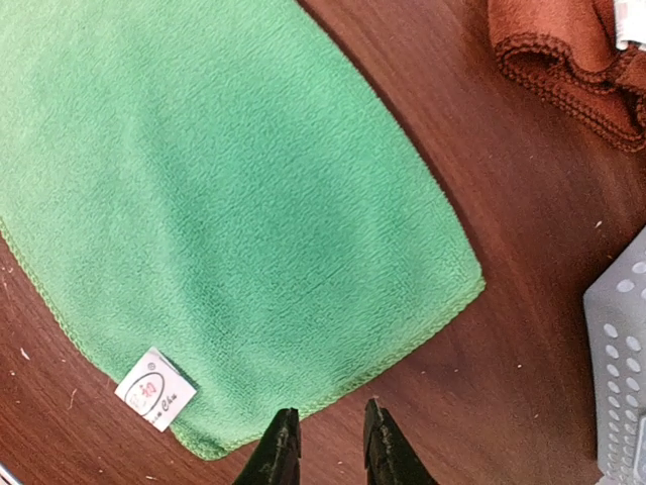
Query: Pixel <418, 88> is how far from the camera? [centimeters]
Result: About 11.9 centimeters from the camera.
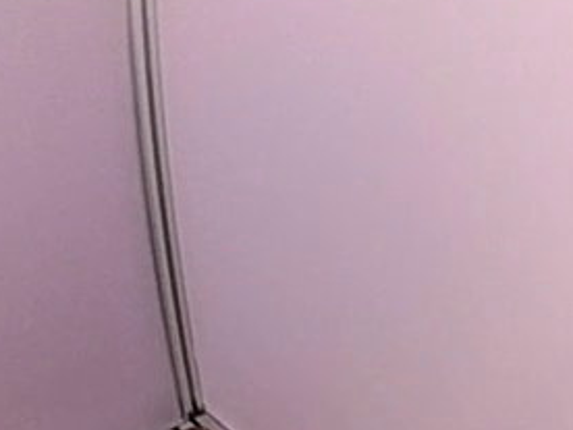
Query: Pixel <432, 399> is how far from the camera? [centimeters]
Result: About 60.2 centimeters from the camera.
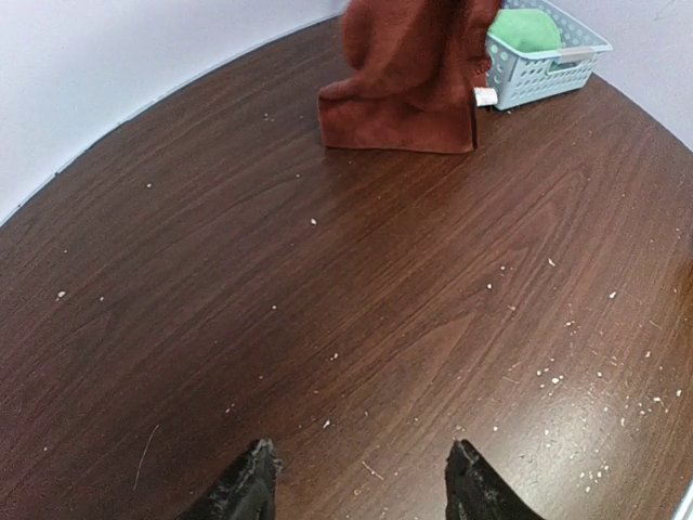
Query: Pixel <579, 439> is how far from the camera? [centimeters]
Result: About 21.9 centimeters from the camera.
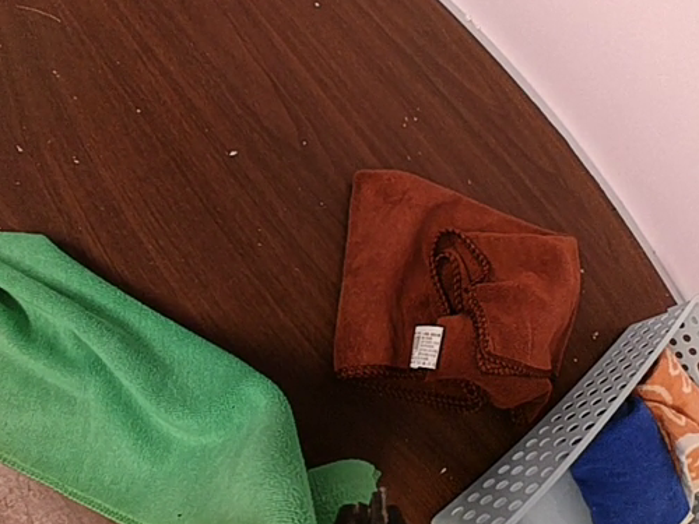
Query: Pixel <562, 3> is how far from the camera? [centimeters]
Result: About 38.0 centimeters from the camera.
